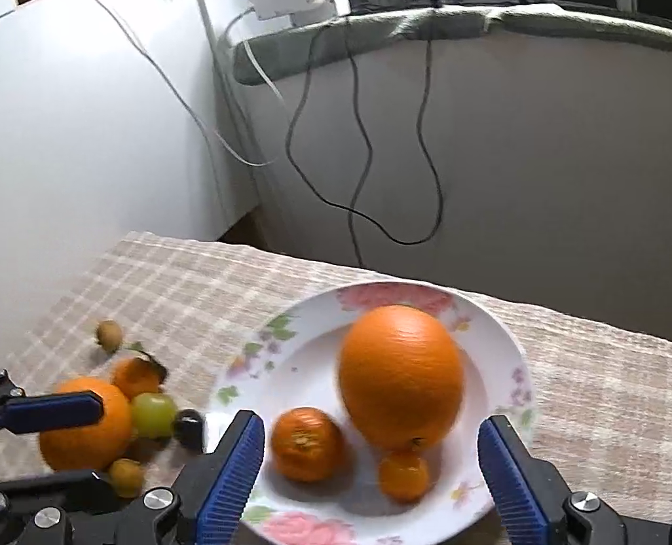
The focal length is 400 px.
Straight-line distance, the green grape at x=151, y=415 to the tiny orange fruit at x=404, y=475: 168 mm.
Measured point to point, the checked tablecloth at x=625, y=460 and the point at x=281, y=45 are 636 mm apart.
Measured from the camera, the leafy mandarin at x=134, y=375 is 257 mm away.
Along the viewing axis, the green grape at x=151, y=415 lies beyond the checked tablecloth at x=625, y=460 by 76 mm.
